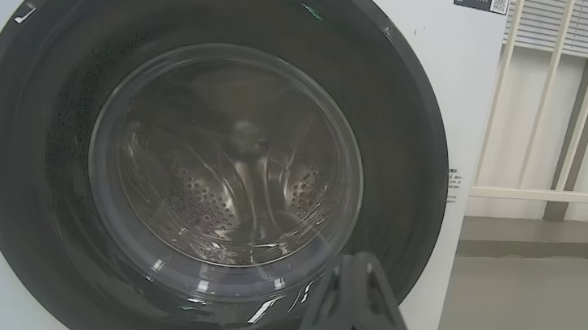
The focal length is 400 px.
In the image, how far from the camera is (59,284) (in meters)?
0.448

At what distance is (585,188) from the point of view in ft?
5.446

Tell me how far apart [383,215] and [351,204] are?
0.043 meters

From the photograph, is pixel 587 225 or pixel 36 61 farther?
pixel 587 225

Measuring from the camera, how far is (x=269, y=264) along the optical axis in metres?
0.530

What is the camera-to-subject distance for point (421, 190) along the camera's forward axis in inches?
17.19

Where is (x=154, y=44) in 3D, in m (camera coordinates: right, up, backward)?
(-0.131, 0.113, -0.421)

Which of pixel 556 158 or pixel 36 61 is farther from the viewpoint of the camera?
pixel 556 158

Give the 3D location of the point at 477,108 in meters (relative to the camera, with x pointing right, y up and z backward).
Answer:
(0.223, 0.069, -0.467)

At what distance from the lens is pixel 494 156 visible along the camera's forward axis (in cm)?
162.0

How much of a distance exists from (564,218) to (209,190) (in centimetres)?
184.8

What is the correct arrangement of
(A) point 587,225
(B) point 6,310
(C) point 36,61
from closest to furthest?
(C) point 36,61
(B) point 6,310
(A) point 587,225

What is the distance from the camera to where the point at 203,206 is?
1.713ft

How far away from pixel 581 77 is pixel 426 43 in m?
1.573

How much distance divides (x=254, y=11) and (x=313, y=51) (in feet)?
0.214

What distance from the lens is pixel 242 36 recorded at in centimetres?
42.2

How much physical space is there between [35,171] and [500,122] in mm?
1625

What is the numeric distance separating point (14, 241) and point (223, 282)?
229 mm

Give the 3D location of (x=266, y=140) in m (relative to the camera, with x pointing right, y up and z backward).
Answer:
(-0.030, 0.027, -0.487)

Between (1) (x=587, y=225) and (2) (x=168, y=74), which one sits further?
(1) (x=587, y=225)

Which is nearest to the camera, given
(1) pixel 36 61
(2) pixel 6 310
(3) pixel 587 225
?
(1) pixel 36 61

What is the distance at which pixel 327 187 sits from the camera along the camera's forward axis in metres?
0.491

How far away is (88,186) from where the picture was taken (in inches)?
18.28
